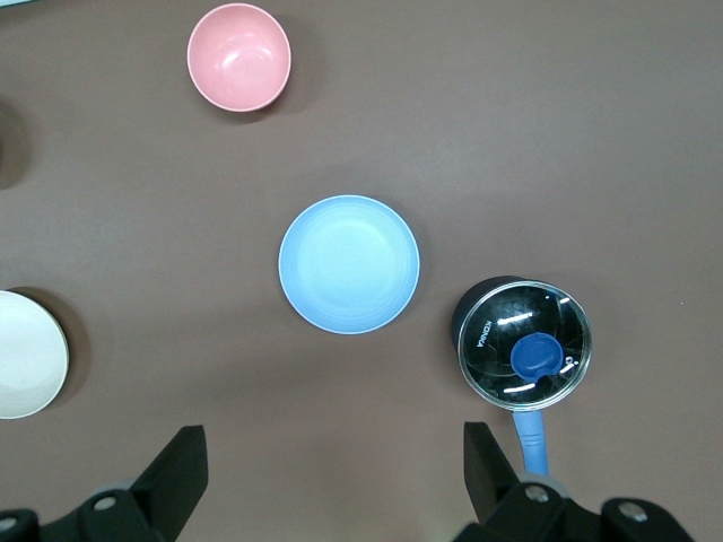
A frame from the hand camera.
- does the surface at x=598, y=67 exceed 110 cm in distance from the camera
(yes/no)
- no
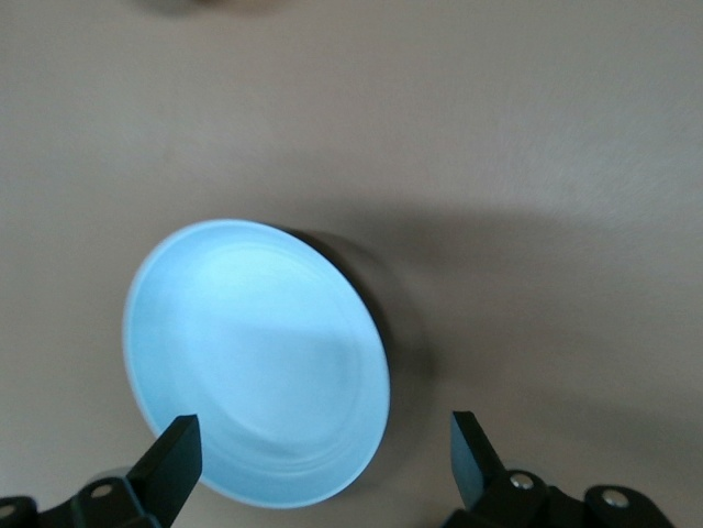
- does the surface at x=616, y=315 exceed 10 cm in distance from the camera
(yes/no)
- yes
